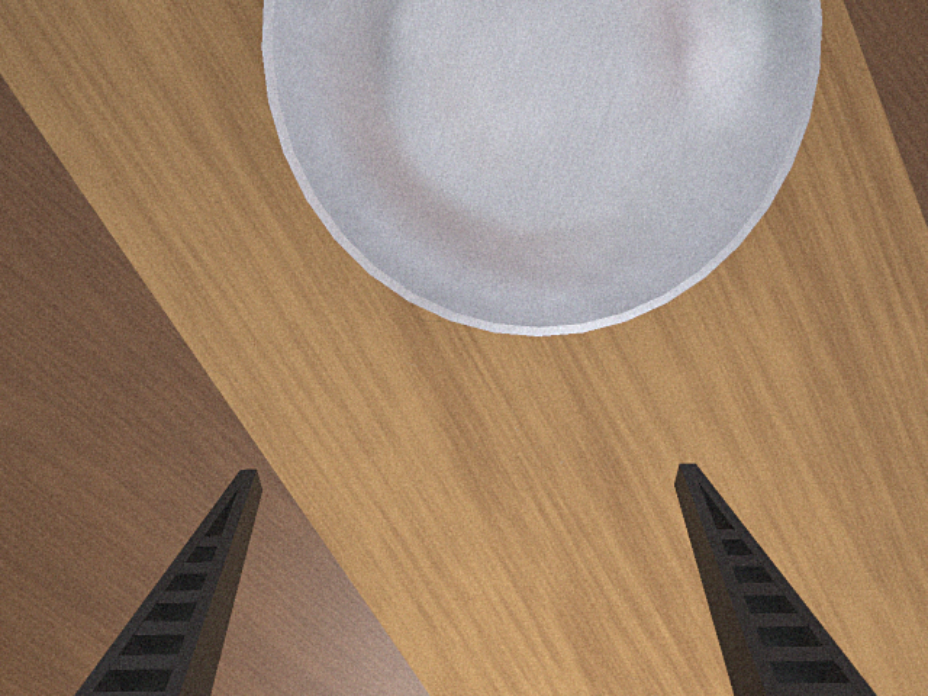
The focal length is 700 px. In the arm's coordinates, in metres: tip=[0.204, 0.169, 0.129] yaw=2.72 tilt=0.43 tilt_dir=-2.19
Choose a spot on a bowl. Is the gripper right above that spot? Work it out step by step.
Bowl: pixel (540, 144)
Where the gripper would land: (437, 346)
Gap right in the image ≈ 0.039 m
Gap up in the image ≈ 0.074 m
Image right, in the arm's axes = (cos(yaw), sin(yaw)) = (cos(2.72), sin(2.72)) = (-0.912, 0.409)
Image up, in the arm's axes = (-sin(yaw), cos(yaw)) = (-0.409, -0.912)
Move = gap right × image right + gap up × image up = 0.039 × (-0.912, 0.409) + 0.074 × (-0.409, -0.912) = (-0.066, -0.052) m
New position = tip + move = (0.204, 0.169) + (-0.066, -0.052) = (0.138, 0.117) m
Distance to move = √((-0.066)² + (-0.052)²) = 0.084 m
Lined up (within 0.02 m)? 0.084 ≥ 0.02, so no
